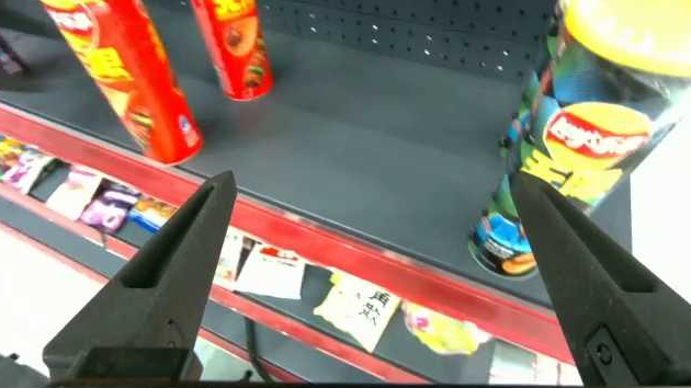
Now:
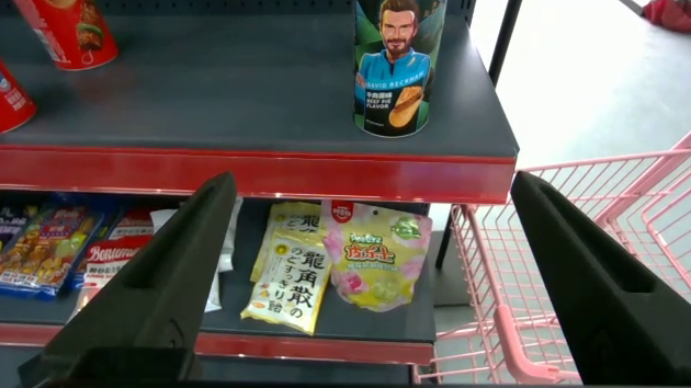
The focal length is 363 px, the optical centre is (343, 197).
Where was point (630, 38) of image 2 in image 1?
out of view
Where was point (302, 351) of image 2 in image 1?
[358, 361]
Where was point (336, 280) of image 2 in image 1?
[405, 311]
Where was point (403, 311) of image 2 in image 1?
[459, 364]
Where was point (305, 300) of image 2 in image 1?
[373, 318]
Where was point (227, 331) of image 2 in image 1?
[300, 320]
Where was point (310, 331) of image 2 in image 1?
[371, 348]
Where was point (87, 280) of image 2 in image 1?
hidden
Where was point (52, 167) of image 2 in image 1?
hidden
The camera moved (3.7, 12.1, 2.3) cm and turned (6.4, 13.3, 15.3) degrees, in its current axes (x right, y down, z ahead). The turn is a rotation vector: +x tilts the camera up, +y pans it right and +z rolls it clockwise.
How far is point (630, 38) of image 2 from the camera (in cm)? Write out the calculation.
Match in image 1: out of view, so can't triangulate
Estimated depth: about 251.7 cm
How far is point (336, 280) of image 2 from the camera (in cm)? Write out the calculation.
Match in image 1: (405, 311)
Lens distortion: small
Without the rotation = (405, 311) rotated by (-6.4, -13.3, -15.3) degrees = (356, 344)
Parallax in y = 344 - 280 = 64 px
Pixels from centre = 344 - 197 = 147 px
Depth = (focal length * move down - pixels from centre * move ahead) / parallax = (363 * 12.1 - 147 * 2.3) / 64 = (4392.3 - 338.1) / 64 = 4054.2 / 64 = 63.3 cm
